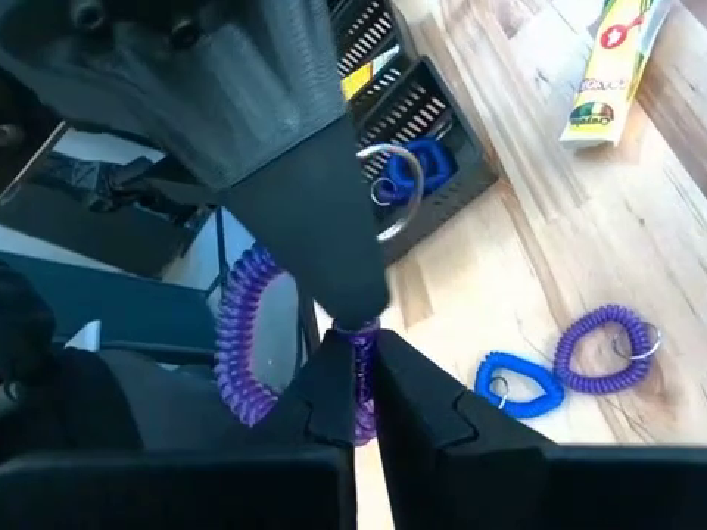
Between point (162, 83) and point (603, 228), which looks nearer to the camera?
point (162, 83)

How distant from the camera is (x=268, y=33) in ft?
0.292

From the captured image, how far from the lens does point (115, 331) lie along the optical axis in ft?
6.207

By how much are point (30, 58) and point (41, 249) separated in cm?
308.5

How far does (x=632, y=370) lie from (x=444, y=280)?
0.144 m

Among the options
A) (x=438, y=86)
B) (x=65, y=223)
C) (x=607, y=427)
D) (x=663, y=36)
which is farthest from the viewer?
(x=65, y=223)

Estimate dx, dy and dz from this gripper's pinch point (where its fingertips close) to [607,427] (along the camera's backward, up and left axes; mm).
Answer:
(-164, -72, -138)

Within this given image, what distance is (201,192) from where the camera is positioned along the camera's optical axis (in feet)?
0.450

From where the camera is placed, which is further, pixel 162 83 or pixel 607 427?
pixel 607 427

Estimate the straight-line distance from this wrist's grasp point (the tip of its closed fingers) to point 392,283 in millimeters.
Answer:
307

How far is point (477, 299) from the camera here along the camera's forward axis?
351mm

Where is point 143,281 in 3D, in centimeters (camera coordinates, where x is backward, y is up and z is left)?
(-228.8, -8.3, 103.9)

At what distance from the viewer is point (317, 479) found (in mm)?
35

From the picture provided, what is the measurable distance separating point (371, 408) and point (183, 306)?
2386 mm

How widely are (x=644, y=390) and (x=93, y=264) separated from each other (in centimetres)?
312.1

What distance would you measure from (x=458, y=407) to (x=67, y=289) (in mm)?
2235

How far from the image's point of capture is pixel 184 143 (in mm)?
88

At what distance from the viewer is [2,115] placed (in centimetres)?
11.9

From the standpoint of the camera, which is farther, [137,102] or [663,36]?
[663,36]

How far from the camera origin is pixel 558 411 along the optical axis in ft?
0.966

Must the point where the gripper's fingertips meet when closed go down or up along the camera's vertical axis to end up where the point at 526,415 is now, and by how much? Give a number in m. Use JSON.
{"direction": "down", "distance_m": 0.075}

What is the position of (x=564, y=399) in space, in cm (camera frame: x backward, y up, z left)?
(-29.3, -8.1, -12.6)

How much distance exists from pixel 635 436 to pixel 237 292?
24.7 centimetres

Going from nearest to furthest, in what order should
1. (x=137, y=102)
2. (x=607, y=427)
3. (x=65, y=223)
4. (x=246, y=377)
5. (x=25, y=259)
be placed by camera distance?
(x=137, y=102) < (x=246, y=377) < (x=607, y=427) < (x=25, y=259) < (x=65, y=223)

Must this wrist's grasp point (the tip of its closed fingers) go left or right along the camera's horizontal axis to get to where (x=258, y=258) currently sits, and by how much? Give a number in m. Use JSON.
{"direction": "left", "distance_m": 0.026}

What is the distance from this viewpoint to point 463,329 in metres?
0.355

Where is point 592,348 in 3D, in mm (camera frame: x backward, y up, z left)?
(-288, -49, -140)
